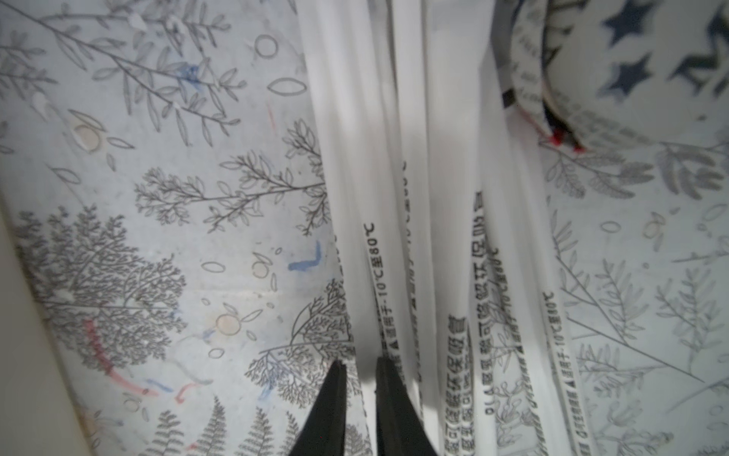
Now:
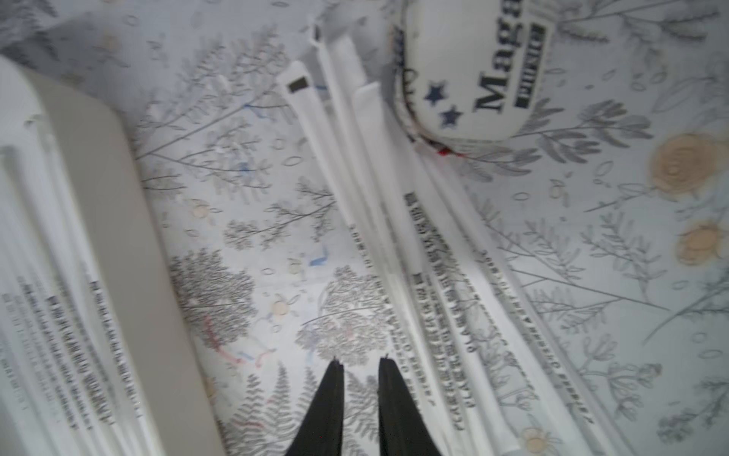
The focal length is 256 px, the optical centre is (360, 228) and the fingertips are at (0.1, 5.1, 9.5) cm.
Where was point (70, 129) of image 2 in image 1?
out of view
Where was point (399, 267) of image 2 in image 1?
[431, 300]
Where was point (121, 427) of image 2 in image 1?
out of view
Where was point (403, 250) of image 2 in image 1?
[443, 277]
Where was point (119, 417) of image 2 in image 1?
out of view
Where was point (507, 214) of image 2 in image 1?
[585, 247]
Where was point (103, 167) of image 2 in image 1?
out of view
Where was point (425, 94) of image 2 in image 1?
[611, 14]
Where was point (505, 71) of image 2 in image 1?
out of view
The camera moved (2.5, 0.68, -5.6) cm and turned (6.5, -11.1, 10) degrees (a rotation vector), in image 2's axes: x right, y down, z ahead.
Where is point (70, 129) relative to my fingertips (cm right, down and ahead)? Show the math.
In image 1: out of view, so can't triangulate
Depth by eye ~ 11.7 cm
Right of the camera ~ -13.3 cm
Down from the camera ~ -4.2 cm
Offset = (right, down, depth) - fingertips = (-13.3, -4.2, 11.7) - (0.1, 5.1, 9.5) = (-13.4, -9.3, 2.2) cm
Between the fingers? no
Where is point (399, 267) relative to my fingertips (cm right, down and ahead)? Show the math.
In image 1: (431, 300)
Lens distortion: small
Without the rotation = (431, 300) rotated by (-6.5, 11.1, -10) degrees = (508, 320)
Parallax in x = 508 - 399 = 109 px
Pixels from centre = 508 - 360 = 148 px
Depth = (focal length * move right - pixels from centre * move ahead) / parallax = (256 * 2.5 - 148 * (-5.6)) / 109 = (640 - (-828.8)) / 109 = 1468.8 / 109 = 13.5 cm
Right of the camera = (x - centre x) * depth / focal length = (399 - 360) * 13.5 / 256 = 2.1 cm
Down from the camera = (y - centre y) * depth / focal length = (267 - 228) * 13.5 / 256 = 2.1 cm
Offset = (right, down, depth) - fingertips = (2.1, 2.1, 13.5) - (0.1, 5.1, 9.5) = (2.0, -3.0, 4.0) cm
Between the fingers? no
